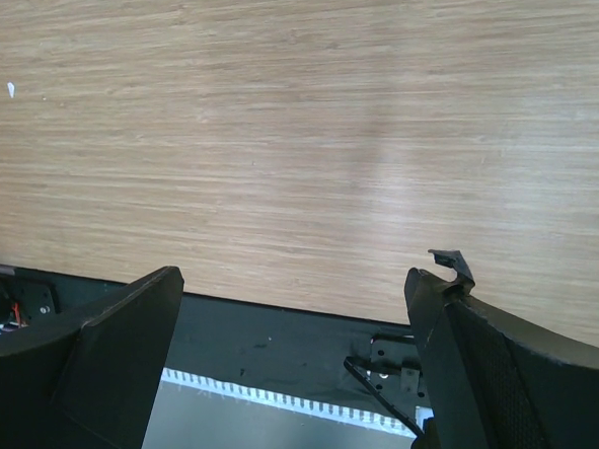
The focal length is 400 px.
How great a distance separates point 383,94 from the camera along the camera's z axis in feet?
1.041

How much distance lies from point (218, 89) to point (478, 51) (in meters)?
0.217

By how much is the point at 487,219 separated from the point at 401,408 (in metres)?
0.210

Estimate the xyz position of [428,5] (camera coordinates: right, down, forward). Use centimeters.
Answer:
(9.4, -16.0, 28.9)

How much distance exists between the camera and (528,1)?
0.270 metres

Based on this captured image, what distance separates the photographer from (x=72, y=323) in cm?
8.8

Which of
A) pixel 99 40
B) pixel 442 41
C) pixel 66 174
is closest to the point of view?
pixel 442 41

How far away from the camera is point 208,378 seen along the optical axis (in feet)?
1.542

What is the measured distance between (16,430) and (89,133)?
1.366 ft

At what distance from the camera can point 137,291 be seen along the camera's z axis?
113 mm

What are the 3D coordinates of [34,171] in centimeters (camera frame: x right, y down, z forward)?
(-31.1, -6.2, 46.1)

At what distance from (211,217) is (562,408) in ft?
1.207

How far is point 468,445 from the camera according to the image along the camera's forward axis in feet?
0.316

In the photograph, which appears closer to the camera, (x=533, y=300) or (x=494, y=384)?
(x=494, y=384)

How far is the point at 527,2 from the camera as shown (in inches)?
10.65

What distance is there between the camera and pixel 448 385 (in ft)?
0.359

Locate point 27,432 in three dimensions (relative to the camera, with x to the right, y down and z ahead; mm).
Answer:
(-47, 36, 68)

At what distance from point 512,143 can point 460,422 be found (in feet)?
0.843

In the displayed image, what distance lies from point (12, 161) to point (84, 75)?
161mm

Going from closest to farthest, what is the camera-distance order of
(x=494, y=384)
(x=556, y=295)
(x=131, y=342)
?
(x=494, y=384)
(x=131, y=342)
(x=556, y=295)

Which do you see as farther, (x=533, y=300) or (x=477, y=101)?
(x=533, y=300)

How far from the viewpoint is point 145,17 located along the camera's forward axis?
36.0 cm

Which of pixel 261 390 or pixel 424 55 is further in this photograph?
pixel 261 390
